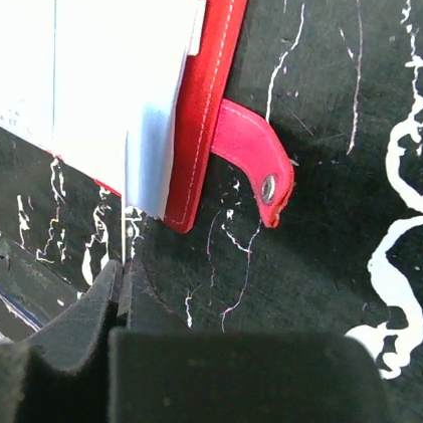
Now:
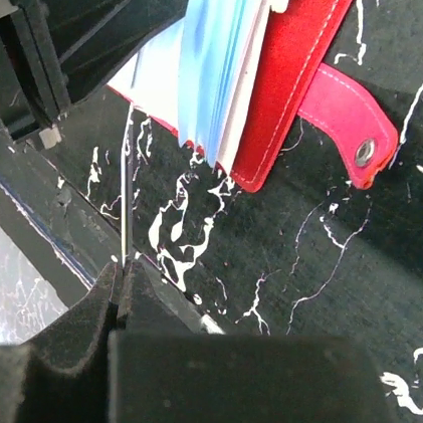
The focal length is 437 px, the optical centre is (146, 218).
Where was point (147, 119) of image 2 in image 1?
[54, 159]
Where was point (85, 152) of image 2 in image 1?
[11, 201]
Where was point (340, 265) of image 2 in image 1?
[250, 270]
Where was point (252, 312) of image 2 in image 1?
hidden
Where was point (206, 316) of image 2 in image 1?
hidden
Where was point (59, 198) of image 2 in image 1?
[0, 251]
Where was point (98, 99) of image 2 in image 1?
[10, 148]
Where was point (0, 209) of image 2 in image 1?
out of view
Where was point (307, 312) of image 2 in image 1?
[235, 322]
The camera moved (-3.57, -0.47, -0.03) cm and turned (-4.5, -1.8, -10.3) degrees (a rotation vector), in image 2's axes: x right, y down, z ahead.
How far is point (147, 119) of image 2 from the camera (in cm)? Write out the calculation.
In image 1: (54, 159)
Lens distortion: small
Without the rotation = (54, 159) rotated by (4.5, 1.8, 10.3) degrees = (82, 110)
Parallax in x = 82 - 147 = -65 px
Pixels from centre = 82 - 146 = -64 px
Depth = (focal length * move right - pixels from centre * move ahead) / parallax = (437 * (-3.57) - (-64) * (-0.03)) / (-65) = (-1560.09 - 1.92) / (-65) = -1562.01 / (-65) = 24.0 cm
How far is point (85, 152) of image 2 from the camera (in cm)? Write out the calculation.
In image 1: (11, 201)
Lens distortion: small
Without the rotation = (11, 201) rotated by (4.5, 1.8, 10.3) degrees = (33, 144)
Parallax in x = 33 - 85 = -52 px
Pixels from centre = 33 - 146 = -113 px
Depth = (focal length * move right - pixels from centre * move ahead) / parallax = (437 * (-3.57) - (-113) * (-0.03)) / (-52) = (-1560.09 - 3.39) / (-52) = -1563.48 / (-52) = 30.1 cm
